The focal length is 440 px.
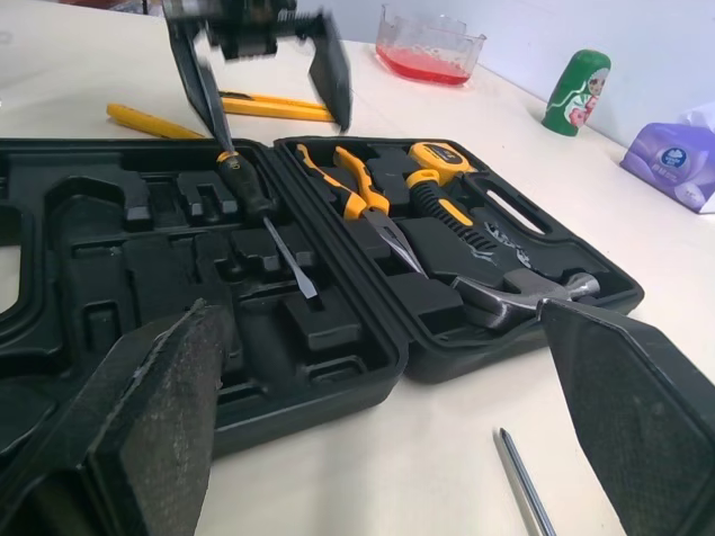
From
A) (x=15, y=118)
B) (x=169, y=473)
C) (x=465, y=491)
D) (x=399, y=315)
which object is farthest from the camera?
(x=15, y=118)

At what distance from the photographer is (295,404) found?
6.67 inches

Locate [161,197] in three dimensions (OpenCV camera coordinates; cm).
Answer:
(-12.4, -4.5, 27.9)

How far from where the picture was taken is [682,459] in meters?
0.057

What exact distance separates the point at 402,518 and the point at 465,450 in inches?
1.76

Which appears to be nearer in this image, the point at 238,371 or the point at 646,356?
the point at 646,356

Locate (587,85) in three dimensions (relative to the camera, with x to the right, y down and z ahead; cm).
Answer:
(31.8, -25.3, 60.4)

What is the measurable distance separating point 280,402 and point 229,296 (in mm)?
68

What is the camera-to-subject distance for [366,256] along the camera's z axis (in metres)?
0.249

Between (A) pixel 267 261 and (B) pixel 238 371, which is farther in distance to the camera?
(A) pixel 267 261

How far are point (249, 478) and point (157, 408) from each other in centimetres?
12.4

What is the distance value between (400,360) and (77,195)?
219mm

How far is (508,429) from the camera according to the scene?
21.1cm

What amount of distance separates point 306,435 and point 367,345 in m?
0.050

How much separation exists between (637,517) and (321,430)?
14.1cm

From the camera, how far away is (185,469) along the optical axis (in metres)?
0.070

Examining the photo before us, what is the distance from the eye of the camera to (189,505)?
71 mm

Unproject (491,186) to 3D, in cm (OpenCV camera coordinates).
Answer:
(11.5, -7.0, 37.9)

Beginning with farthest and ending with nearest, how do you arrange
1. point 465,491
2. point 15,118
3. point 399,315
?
1. point 15,118
2. point 399,315
3. point 465,491

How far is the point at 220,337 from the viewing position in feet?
0.299

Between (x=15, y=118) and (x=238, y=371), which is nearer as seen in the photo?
(x=238, y=371)

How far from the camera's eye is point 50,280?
19.7 cm

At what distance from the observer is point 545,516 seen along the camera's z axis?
0.177m
